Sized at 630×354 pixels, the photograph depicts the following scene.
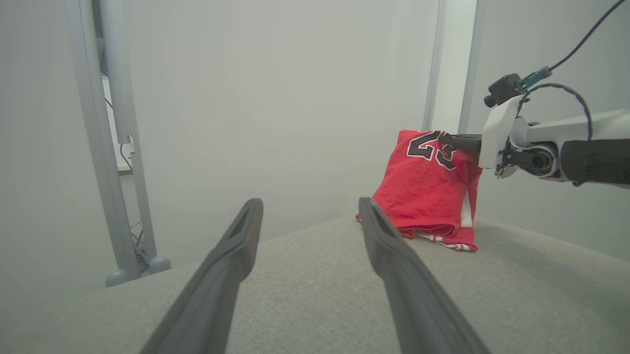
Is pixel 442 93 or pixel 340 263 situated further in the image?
pixel 442 93

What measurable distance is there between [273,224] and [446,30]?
3.230 feet

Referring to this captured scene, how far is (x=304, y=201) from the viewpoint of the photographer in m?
0.711

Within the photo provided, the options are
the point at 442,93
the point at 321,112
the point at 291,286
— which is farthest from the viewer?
the point at 442,93

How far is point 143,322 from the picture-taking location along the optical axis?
0.611 ft

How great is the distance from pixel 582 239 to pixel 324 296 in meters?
0.915

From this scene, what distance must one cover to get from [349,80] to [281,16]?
0.252 m

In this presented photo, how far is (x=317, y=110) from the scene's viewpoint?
0.661 m

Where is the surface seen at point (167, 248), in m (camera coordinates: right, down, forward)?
(-0.322, 0.131, 0.519)

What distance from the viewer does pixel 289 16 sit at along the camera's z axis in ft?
1.810

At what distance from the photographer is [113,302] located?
21.0cm

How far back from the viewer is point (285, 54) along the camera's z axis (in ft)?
1.870

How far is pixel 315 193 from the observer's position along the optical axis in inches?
28.66

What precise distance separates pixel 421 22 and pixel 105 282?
1.161m

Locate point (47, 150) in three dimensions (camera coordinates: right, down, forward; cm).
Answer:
(-42.3, -5.9, 35.7)

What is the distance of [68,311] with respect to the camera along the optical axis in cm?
19.6

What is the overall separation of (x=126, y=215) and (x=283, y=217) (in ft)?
1.169

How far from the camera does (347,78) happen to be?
0.698 m

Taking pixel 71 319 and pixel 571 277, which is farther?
pixel 571 277

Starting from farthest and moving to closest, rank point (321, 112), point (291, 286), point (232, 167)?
1. point (321, 112)
2. point (232, 167)
3. point (291, 286)

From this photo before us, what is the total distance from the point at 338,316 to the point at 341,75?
64.7 cm

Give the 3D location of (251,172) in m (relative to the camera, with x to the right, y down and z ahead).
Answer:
(-0.156, -0.039, 0.591)

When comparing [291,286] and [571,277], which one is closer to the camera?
[291,286]
